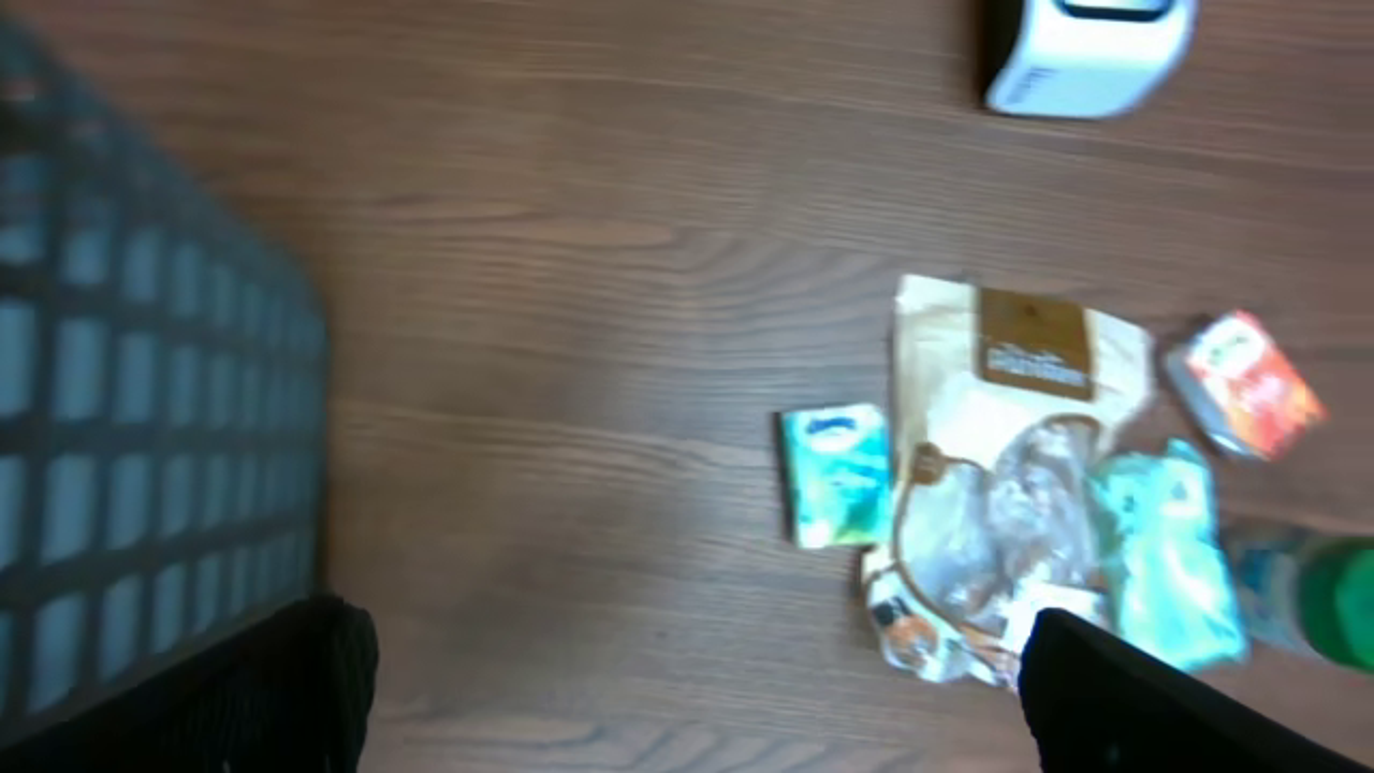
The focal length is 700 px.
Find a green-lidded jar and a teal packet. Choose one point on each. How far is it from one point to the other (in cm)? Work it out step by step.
Green-lidded jar: at (1299, 567), depth: about 35.7 cm
Teal packet: at (831, 436), depth: about 37.7 cm
Difference in the image plane: about 24.8 cm
Depth difference = 37.7 - 35.7 = 2.0 cm
Distance = sqrt(difference in the image plane^2 + depth difference^2) = sqrt(24.8^2 + 2.0^2) = 24.9 cm
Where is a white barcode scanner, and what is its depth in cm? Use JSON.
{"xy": [1080, 54], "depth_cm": 37.5}
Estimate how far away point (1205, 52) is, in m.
0.445
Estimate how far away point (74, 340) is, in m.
0.172
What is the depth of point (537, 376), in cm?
40.0
